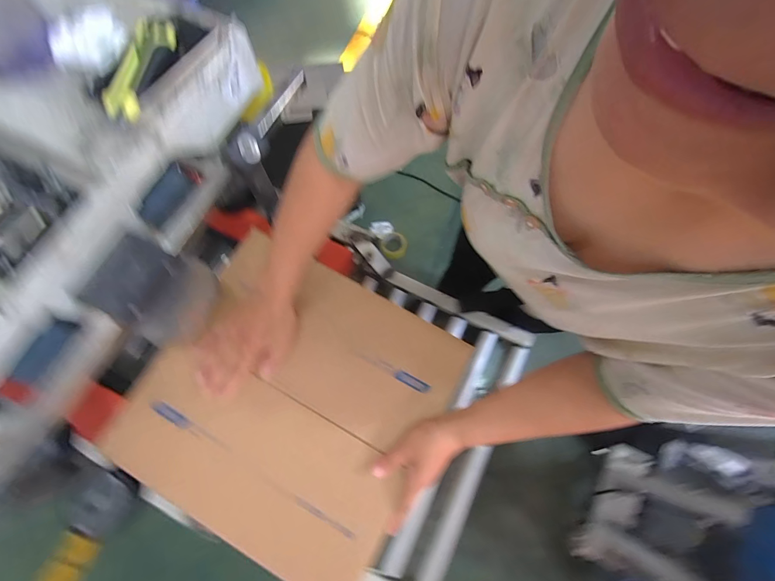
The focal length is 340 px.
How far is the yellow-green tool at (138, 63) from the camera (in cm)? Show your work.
Opposite edges: (166, 18), (113, 119)
True size parallel to the image plane ~ 12.9 cm
Apparent size = sqrt((166 - 113)**2 + (119 - 18)**2) = 114 px
Depth = focal length * true size / apparent size = 340 * 12.9 / 114 = 38.5 cm
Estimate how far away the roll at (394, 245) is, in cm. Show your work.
Opposite edges: (394, 231), (394, 259)
True size parallel to the image plane ~ 11.5 cm
Apparent size = 259 - 231 = 28 px
Depth = focal length * true size / apparent size = 340 * 11.5 / 28 = 139.6 cm
